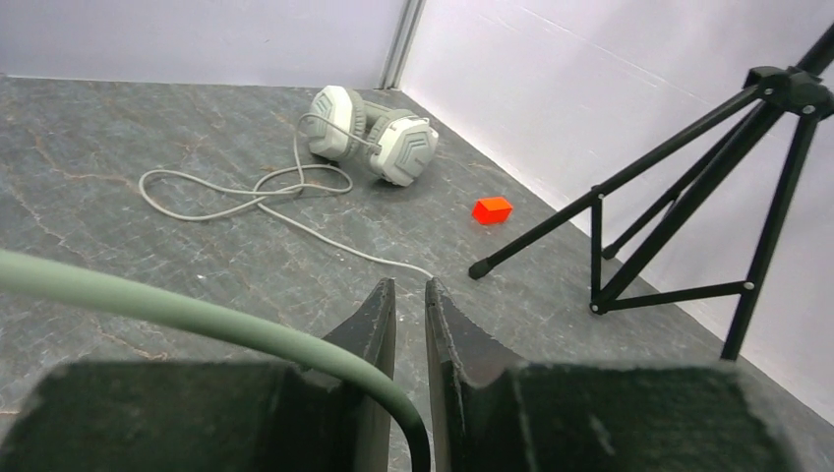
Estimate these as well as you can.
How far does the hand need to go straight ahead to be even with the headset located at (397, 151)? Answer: 32.1 centimeters
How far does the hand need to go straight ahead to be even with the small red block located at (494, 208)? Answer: 31.4 centimeters
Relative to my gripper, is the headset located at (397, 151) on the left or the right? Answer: left
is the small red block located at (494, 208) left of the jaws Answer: no
